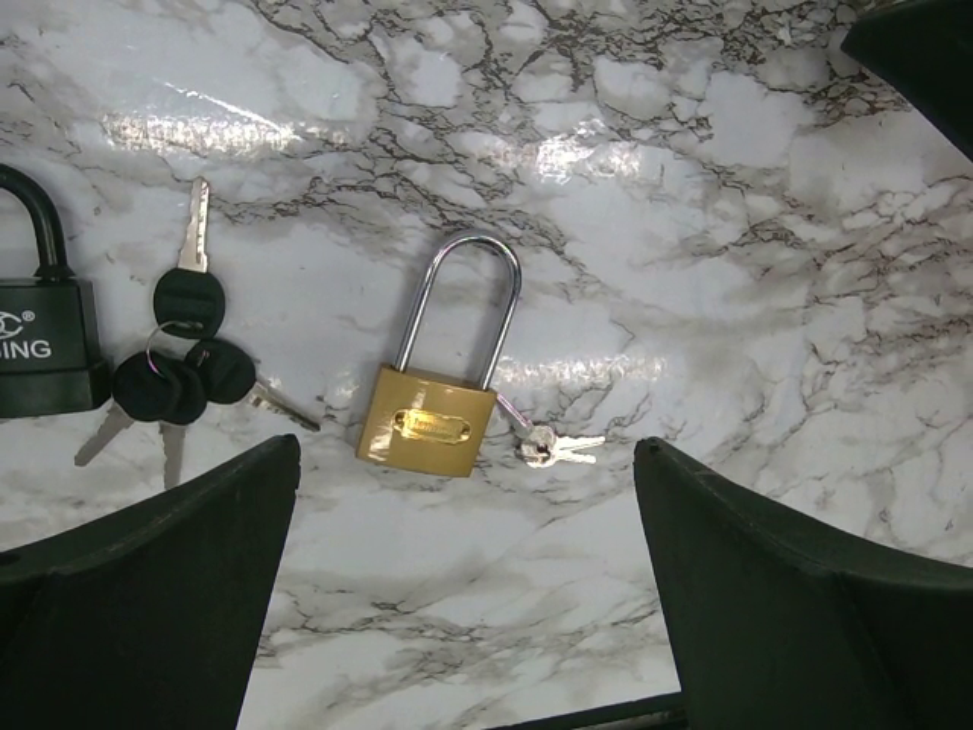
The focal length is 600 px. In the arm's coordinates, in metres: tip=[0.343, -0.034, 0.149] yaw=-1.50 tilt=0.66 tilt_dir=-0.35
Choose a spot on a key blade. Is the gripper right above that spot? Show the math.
Key blade: at (265, 396)
Where the gripper would land: (388, 335)
Error right in the picture ≈ -0.056 m
Error up in the picture ≈ -0.023 m
Picture right, in the arm's axes = (cos(yaw), sin(yaw)) = (cos(-1.50), sin(-1.50)) = (0.071, -0.997)
Picture up, in the arm's axes = (-sin(yaw), cos(yaw)) = (0.997, 0.071)
Move = error right × picture right + error up × picture up = -0.056 × (0.071, -0.997) + (-0.023) × (0.997, 0.071) = (-0.027, 0.054) m
Goal = tip + move = (0.343, -0.034) + (-0.027, 0.054) = (0.316, 0.020) m
Length of the move = √((-0.027)² + 0.054²) = 0.060 m
Lined up (within 0.02 m)? 0.060 ≥ 0.02, so no
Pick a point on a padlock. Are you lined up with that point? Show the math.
Padlock: at (427, 422)
Where the gripper would land: (388, 335)
Error right in the picture ≈ 0.014 m
Error up in the picture ≈ -0.038 m
Picture right, in the arm's axes = (cos(yaw), sin(yaw)) = (cos(-1.50), sin(-1.50)) = (0.071, -0.997)
Picture up, in the arm's axes = (-sin(yaw), cos(yaw)) = (0.997, 0.071)
Move = error right × picture right + error up × picture up = 0.014 × (0.071, -0.997) + (-0.038) × (0.997, 0.071) = (-0.037, -0.017) m
Goal = tip + move = (0.343, -0.034) + (-0.037, -0.017) = (0.306, -0.051) m
Length of the move = √((-0.037)² + (-0.017)²) = 0.041 m
Lined up (within 0.02 m)? 0.041 ≥ 0.02, so no
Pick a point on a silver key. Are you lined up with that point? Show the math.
Silver key: at (193, 259)
Where the gripper would land: (388, 335)
Error right in the picture ≈ -0.077 m
Error up in the picture ≈ 0.038 m
Picture right, in the arm's axes = (cos(yaw), sin(yaw)) = (cos(-1.50), sin(-1.50)) = (0.071, -0.997)
Picture up, in the arm's axes = (-sin(yaw), cos(yaw)) = (0.997, 0.071)
Move = error right × picture right + error up × picture up = -0.077 × (0.071, -0.997) + 0.038 × (0.997, 0.071) = (0.032, 0.079) m
Goal = tip + move = (0.343, -0.034) + (0.032, 0.079) = (0.375, 0.045) m
Length of the move = √(0.032² + 0.079²) = 0.085 m
Lined up (within 0.02 m)? 0.085 ≥ 0.02, so no
